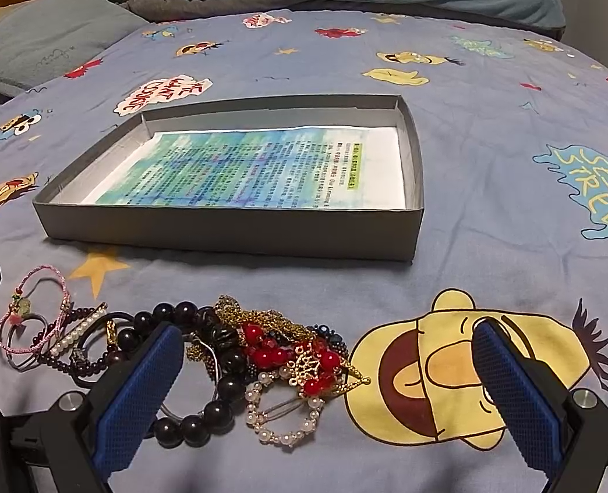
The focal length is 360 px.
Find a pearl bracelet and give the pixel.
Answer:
(282, 421)

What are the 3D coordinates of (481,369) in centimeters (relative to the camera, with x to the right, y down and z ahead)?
(5.6, 4.0, 9.9)

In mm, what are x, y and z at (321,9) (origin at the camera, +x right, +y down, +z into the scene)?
(49, -820, 1044)

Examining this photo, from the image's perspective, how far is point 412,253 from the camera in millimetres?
195

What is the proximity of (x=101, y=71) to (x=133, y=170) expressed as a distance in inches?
21.09

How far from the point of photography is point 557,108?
383mm

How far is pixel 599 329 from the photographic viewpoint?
15.4cm

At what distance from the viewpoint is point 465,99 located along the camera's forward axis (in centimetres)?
40.1

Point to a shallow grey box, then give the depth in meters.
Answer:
(235, 235), 0.205 meters

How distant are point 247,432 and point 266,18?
3.526 ft

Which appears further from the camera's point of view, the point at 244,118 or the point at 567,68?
the point at 567,68

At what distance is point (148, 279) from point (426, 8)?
120.1cm

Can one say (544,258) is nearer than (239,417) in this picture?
No

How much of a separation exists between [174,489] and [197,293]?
115 millimetres

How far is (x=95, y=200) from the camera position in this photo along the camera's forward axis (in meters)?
0.290

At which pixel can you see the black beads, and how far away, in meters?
(212, 408), 0.156 meters

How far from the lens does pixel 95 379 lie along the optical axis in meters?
0.183

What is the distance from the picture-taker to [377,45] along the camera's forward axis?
629mm

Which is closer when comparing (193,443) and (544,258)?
(193,443)

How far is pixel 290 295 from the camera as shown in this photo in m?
0.198
